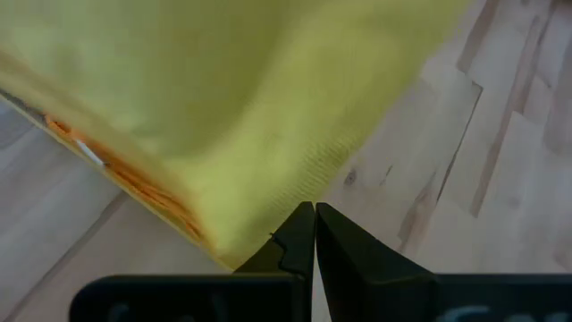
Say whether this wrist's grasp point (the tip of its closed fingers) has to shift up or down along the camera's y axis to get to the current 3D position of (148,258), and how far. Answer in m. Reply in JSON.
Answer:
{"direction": "down", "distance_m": 0.047}

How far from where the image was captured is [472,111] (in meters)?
0.319

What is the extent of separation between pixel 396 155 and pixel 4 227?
30.8cm

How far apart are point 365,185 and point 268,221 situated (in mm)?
125

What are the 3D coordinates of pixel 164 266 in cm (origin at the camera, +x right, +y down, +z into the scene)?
(-8.7, 7.2, 20.3)

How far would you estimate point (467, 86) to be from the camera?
0.330 m

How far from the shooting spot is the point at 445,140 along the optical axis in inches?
11.71

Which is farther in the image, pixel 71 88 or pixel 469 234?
pixel 469 234

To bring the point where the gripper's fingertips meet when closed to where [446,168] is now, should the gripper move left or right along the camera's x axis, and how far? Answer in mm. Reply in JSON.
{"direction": "right", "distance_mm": 147}

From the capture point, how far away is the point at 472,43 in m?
0.355

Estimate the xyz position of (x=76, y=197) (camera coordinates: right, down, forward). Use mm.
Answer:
(-150, 23, 202)

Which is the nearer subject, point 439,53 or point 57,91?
point 57,91

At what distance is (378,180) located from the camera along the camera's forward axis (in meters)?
0.265

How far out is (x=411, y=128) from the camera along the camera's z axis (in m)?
0.292

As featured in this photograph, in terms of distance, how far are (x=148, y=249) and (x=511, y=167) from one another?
358mm

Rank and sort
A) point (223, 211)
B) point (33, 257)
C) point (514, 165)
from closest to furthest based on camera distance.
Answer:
point (223, 211) → point (33, 257) → point (514, 165)

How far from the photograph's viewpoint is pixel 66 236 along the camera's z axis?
194mm

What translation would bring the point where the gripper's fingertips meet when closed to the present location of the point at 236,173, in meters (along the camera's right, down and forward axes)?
(-0.041, -0.014, 0.060)

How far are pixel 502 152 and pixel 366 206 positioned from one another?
18.0 centimetres

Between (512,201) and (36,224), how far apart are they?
0.412 m

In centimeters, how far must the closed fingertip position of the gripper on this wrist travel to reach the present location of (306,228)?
3.0

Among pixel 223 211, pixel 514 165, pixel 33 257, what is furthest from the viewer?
pixel 514 165

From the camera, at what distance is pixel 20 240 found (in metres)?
0.188

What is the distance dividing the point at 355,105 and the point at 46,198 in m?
0.221

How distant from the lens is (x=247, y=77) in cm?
19.4

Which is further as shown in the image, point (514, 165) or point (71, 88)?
point (514, 165)

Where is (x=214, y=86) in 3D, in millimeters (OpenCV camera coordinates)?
(-48, -50, 188)
